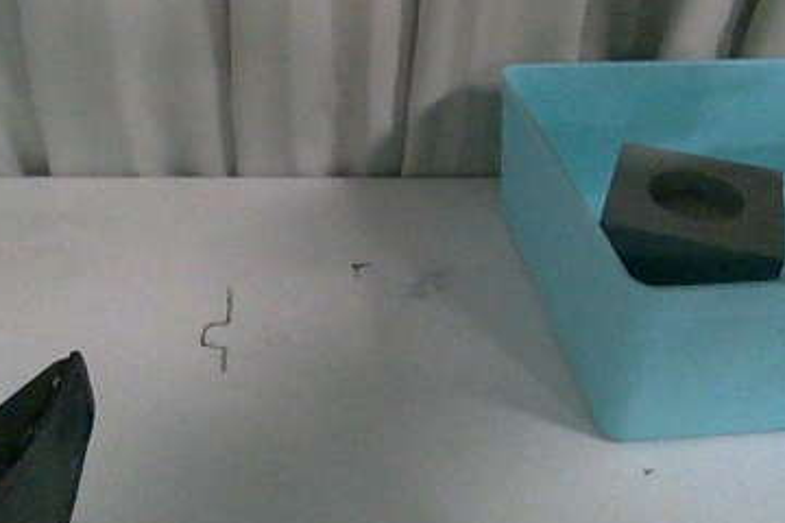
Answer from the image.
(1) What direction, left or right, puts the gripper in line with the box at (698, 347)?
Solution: I'd say right.
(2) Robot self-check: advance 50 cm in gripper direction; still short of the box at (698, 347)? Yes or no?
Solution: no
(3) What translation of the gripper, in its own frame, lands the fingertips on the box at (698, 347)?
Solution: Move 14.8 cm right, 18.7 cm down and 22.1 cm forward.
